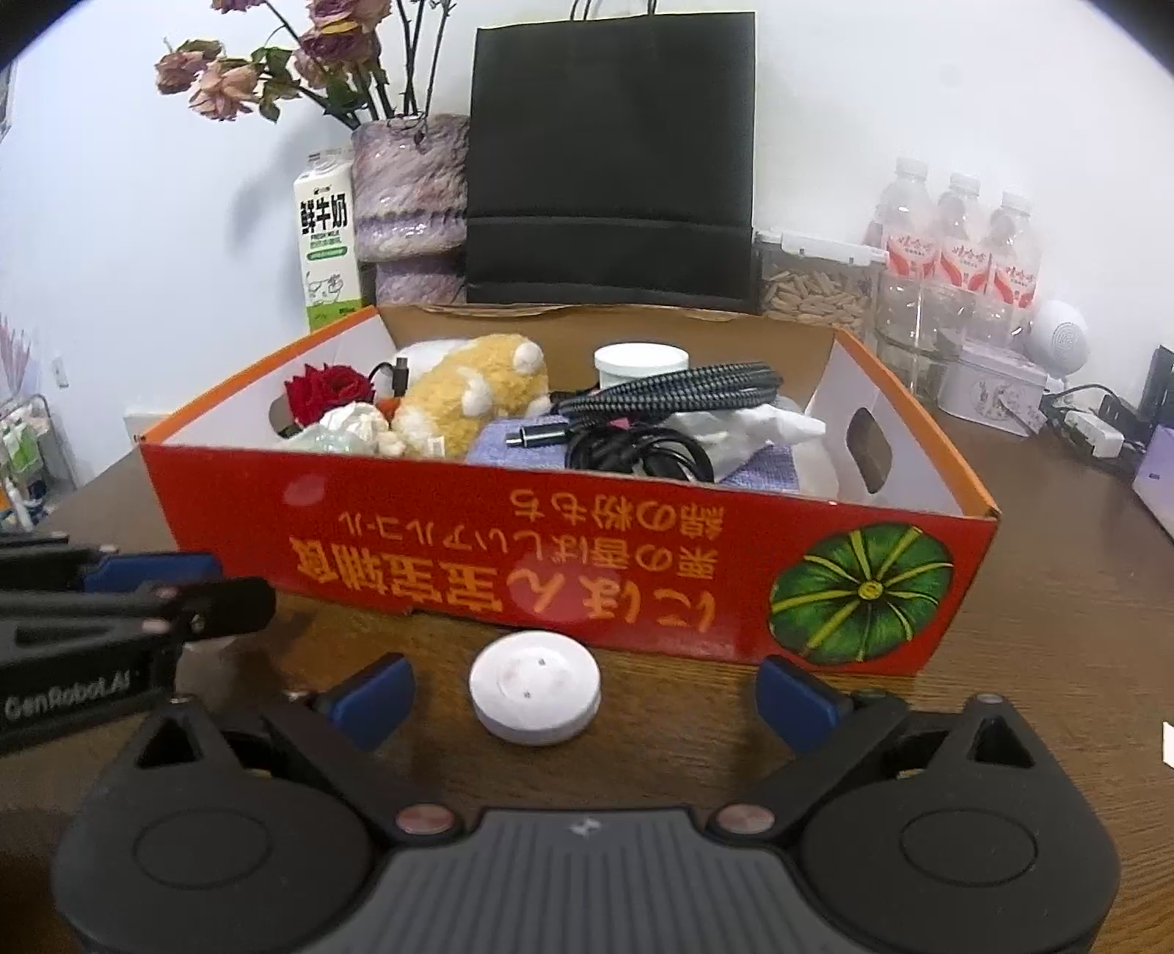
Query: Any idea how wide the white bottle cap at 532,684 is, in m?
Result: around 0.040 metres
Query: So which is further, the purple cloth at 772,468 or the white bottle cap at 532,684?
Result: the purple cloth
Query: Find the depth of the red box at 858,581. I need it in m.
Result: around 0.148 metres
